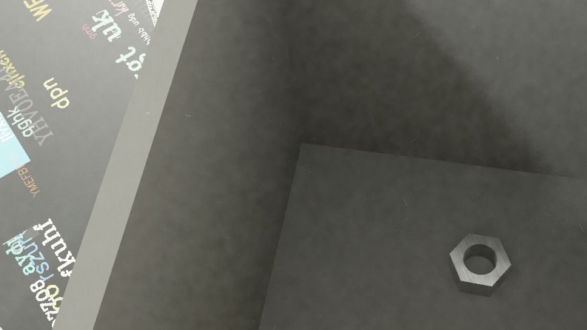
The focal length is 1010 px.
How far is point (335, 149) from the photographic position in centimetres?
53.8

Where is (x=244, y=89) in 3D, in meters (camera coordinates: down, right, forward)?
(-0.030, -0.019, 0.395)

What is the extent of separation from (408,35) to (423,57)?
0.053ft

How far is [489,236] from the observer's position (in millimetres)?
505

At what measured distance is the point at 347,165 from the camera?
0.53 meters

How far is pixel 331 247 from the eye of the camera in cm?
50.9

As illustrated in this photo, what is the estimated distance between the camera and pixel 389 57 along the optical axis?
46.0cm

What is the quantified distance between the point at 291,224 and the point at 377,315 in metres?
0.07

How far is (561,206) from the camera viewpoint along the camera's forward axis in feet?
1.67

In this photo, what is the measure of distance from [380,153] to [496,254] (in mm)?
87

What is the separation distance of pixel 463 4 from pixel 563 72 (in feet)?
0.20

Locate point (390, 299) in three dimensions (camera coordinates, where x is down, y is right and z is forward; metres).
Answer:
(0.066, 0.047, 0.492)

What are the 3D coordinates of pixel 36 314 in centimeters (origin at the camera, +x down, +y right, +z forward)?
(7.5, -12.9, 50.7)

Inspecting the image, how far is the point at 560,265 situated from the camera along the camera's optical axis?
0.49m

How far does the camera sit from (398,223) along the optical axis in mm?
513

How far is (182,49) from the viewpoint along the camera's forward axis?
307 millimetres

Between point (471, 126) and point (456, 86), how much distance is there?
34 millimetres

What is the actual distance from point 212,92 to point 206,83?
1.0 centimetres
